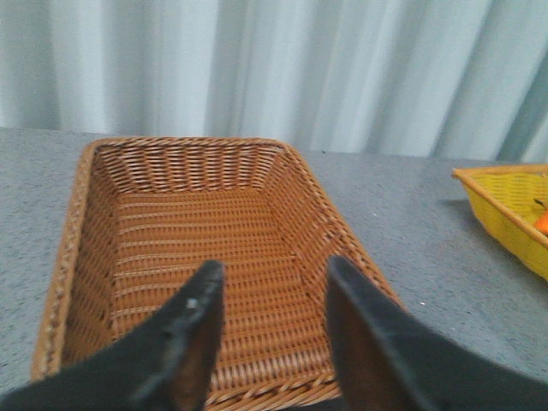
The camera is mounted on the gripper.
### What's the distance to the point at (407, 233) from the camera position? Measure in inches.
20.2

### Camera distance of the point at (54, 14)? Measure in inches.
21.4

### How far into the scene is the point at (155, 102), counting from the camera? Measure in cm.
64.0

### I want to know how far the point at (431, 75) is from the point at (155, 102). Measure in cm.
44.5

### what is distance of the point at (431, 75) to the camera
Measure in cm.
70.0

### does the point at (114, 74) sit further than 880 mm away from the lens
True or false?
false

